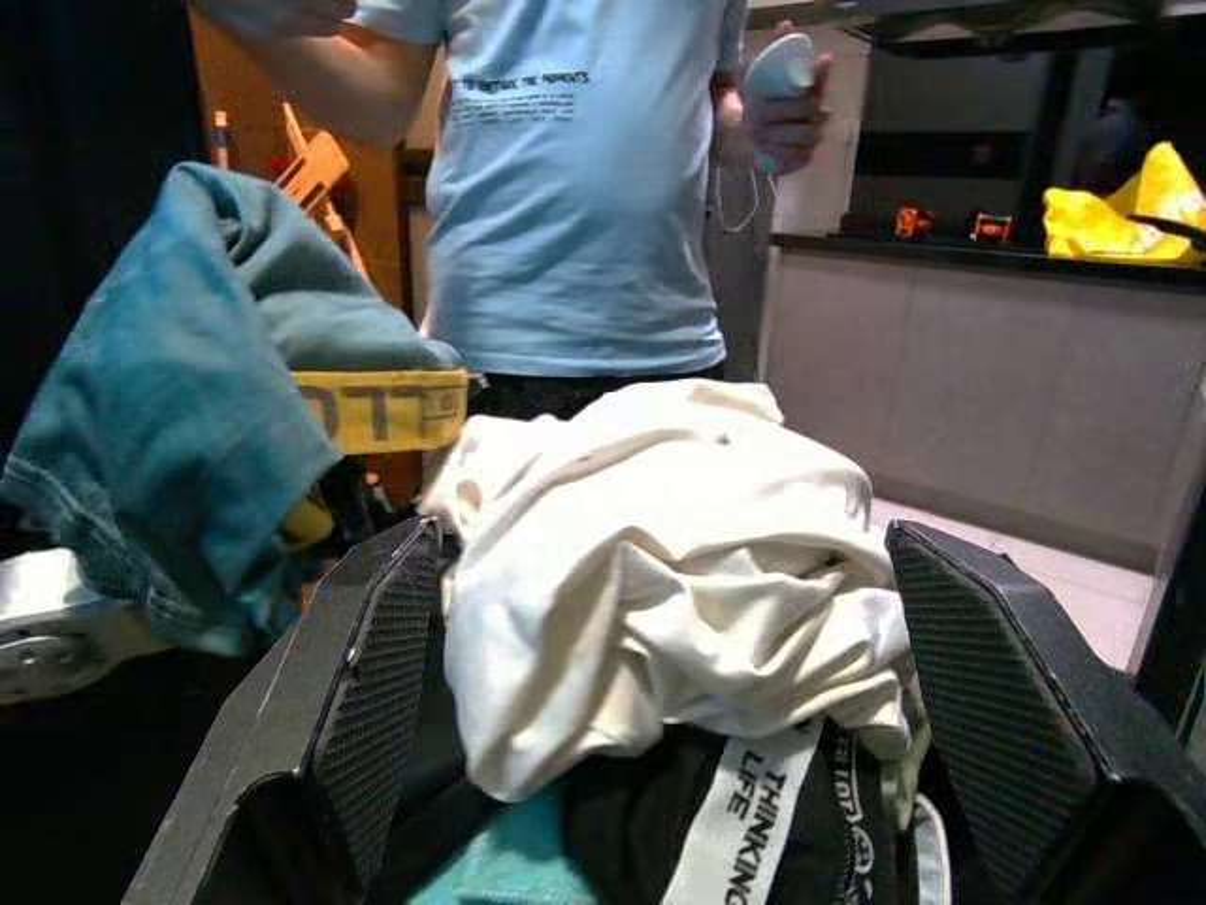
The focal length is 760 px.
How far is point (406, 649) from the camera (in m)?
0.10
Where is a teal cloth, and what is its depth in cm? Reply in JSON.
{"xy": [170, 444], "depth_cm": 23.2}
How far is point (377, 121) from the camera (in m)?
0.83
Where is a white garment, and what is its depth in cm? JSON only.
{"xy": [671, 564], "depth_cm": 21.9}
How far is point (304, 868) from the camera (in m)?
0.07
